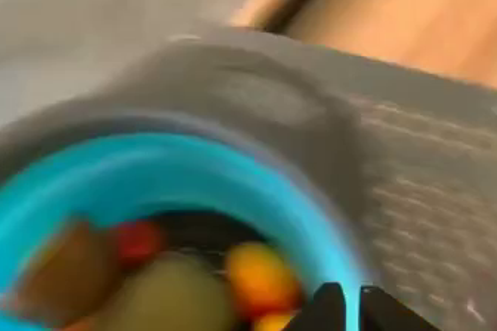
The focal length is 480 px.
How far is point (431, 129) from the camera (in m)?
0.226
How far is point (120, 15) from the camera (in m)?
1.391
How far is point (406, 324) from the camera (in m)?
0.083
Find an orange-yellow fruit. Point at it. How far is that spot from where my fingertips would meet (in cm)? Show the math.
Where the fingertips would meet: at (349, 314), depth ≈ 11.0 cm
Orange-yellow fruit: at (261, 274), depth ≈ 20.3 cm
Forward = object depth - fingertip depth = 20.3 - 11.0 = 9.3 cm
Right of the fingertips ≈ -2.9 cm
Down from the fingertips ≈ -0.1 cm
Distance = sqrt(forward^2 + right^2 + down^2) = sqrt(9.3^2 + (-2.9)^2 + (-0.1)^2) = 9.7 cm
